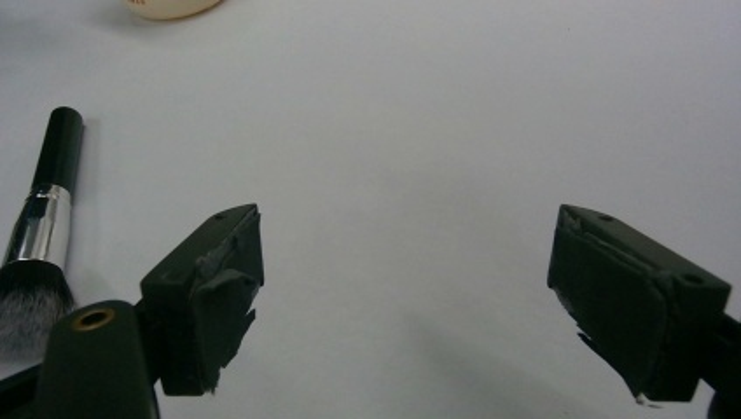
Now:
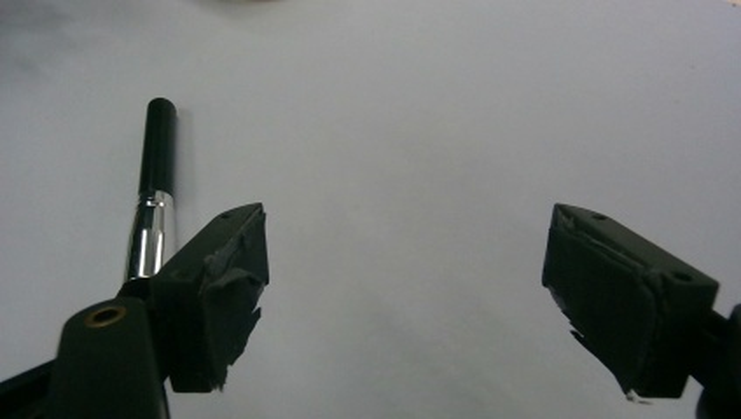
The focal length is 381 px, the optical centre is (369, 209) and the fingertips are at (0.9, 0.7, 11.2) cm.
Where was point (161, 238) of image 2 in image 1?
[50, 227]
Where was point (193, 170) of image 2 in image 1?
[96, 169]
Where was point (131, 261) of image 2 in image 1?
[12, 246]
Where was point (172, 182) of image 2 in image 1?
[72, 180]
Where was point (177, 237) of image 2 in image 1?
[71, 228]
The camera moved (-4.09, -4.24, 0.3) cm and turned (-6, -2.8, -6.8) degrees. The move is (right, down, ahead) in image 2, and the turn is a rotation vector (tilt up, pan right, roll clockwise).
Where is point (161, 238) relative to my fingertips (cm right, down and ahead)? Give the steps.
Match in image 1: (50, 227)
Lens distortion: small
With the camera's turn undone = (50, 227) rotated by (6, 2.8, 6.8) degrees = (81, 152)
Shift in y = 152 - 238 = -86 px
Pixels from centre = 152 - 209 = -57 px
Depth = (focal length × move down - pixels from centre × move ahead) / shift = (381 × (-4.24) - (-57) × 0.3) / (-86) = (-1615.44 - (-17.1)) / (-86) = -1598.34 / (-86) = 18.6 cm
Right of the camera = (x - centre x) × depth / focal length = (161 - 369) × 18.6 / 381 = -10.2 cm
Down from the camera = (y - centre y) × depth / focal length = (238 - 209) × 18.6 / 381 = 1.4 cm
From the fingertips = (right, down, depth) - fingertips = (-10.2, 1.4, 18.6) - (0.9, 0.7, 11.2) = (-11.1, 0.7, 7.4) cm
Between the fingers? no
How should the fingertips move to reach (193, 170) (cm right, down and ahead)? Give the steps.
Match in image 1: (96, 169)
Lens distortion: small
With the camera's turn undone = (96, 169) rotated by (6, 2.8, 6.8) degrees = (127, 99)
Shift in y = 99 - 170 = -71 px
Pixels from centre = 99 - 209 = -110 px
Depth = (focal length × move down - pixels from centre × move ahead) / shift = (381 × (-4.24) - (-110) × 0.3) / (-71) = (-1615.44 - (-33)) / (-71) = -1582.44 / (-71) = 22.3 cm
Right of the camera = (x - centre x) × depth / focal length = (193 - 369) × 22.3 / 381 = -10.3 cm
Down from the camera = (y - centre y) × depth / focal length = (170 - 209) × 22.3 / 381 = -2.3 cm
From the fingertips = (right, down, depth) - fingertips = (-10.3, -2.3, 22.3) - (0.9, 0.7, 11.2) = (-11.2, -3.0, 11.1) cm
Between the fingers? no
